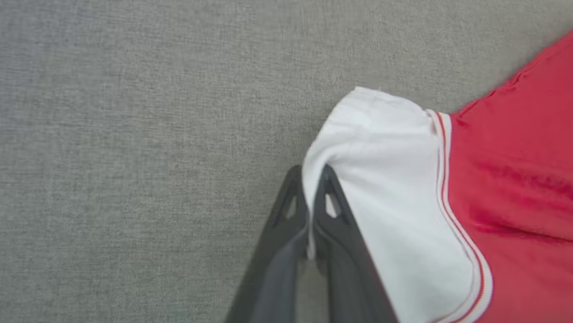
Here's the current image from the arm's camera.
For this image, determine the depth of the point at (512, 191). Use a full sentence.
In camera coordinates, the point at (512, 191) has a depth of 0.226 m.
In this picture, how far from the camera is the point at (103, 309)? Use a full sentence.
Seen from the camera, the point at (103, 309) lies at a depth of 0.153 m.
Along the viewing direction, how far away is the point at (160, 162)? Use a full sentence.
The range from the camera to the point at (160, 162) is 0.172 m.
